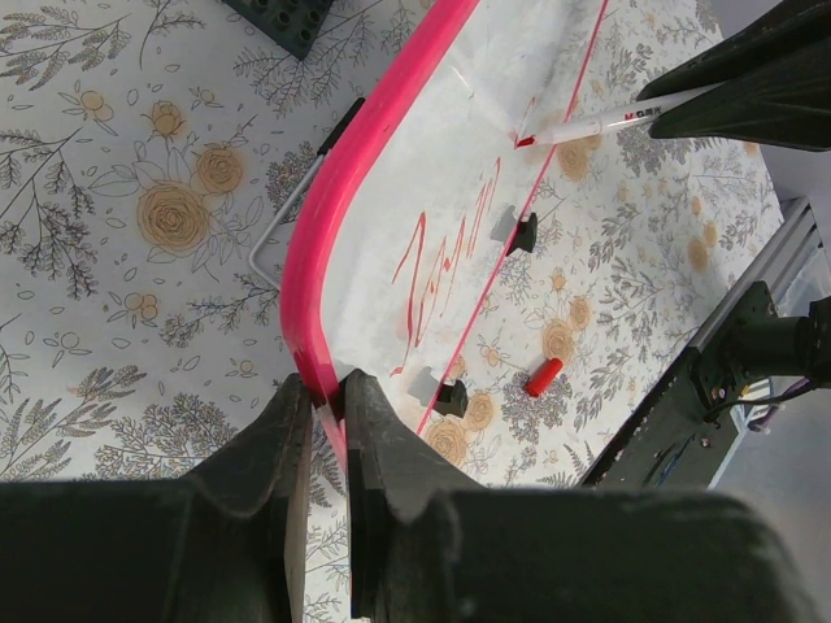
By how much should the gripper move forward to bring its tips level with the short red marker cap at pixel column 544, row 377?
Roughly 16.9 centimetres.
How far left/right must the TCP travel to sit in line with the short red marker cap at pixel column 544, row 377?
Right by 16.3 centimetres.
